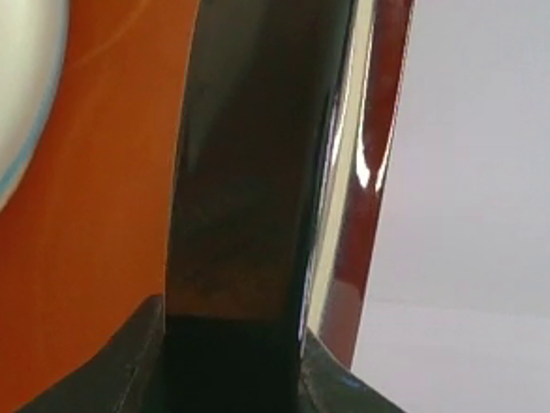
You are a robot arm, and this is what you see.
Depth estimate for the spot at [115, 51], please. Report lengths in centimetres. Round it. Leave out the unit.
36
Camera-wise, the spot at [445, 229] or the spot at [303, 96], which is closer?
spot at [303, 96]
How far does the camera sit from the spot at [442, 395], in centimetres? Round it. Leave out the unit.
105
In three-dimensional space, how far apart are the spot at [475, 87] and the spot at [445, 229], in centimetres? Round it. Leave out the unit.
30
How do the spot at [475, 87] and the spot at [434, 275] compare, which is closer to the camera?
spot at [475, 87]
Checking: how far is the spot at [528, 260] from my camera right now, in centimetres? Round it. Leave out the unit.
89
